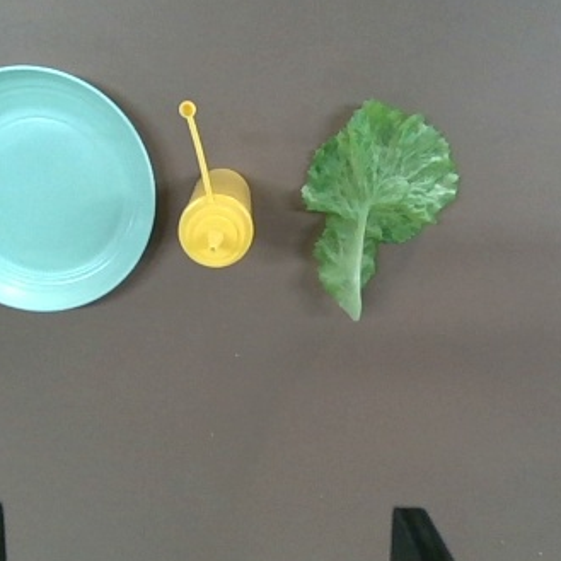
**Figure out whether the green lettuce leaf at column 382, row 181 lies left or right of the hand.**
Right.

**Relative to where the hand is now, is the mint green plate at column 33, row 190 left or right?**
Left.

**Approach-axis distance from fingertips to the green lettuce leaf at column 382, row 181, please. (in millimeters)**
382 millimeters.

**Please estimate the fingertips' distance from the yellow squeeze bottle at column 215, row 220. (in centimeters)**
26.5 centimeters.

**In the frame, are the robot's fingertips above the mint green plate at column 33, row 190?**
No.

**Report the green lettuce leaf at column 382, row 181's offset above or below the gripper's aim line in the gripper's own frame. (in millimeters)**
98 millimeters up.

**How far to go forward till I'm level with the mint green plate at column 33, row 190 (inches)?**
15.9 inches.

